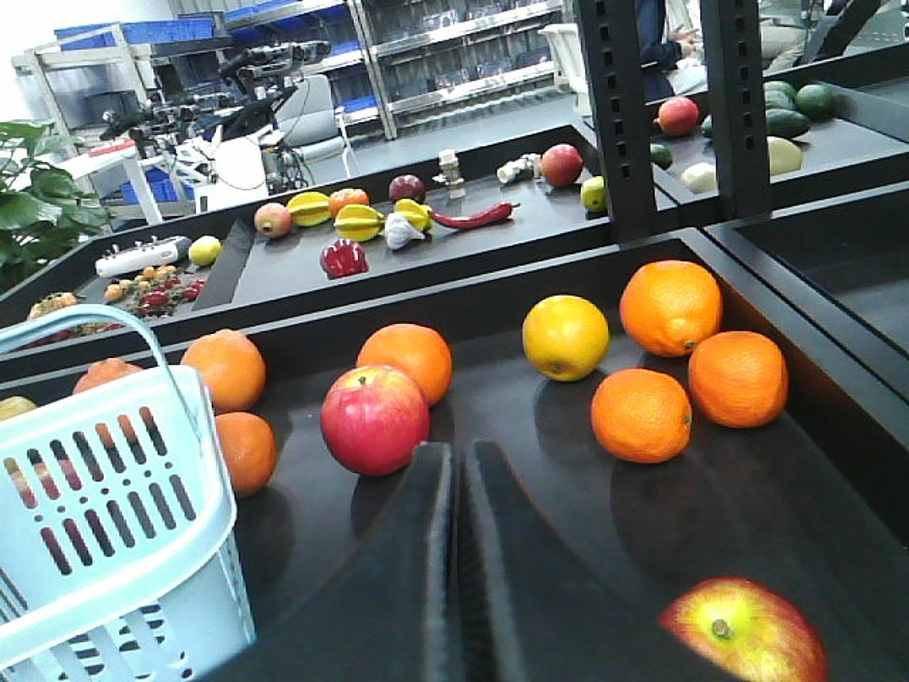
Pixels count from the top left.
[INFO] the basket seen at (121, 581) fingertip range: 27.0 centimetres.
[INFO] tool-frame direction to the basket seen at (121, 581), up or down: Down.
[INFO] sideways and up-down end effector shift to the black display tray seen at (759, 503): 21.2 centimetres to the right / 22.3 centimetres down.
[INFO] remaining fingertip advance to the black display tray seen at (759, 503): 30.4 centimetres.
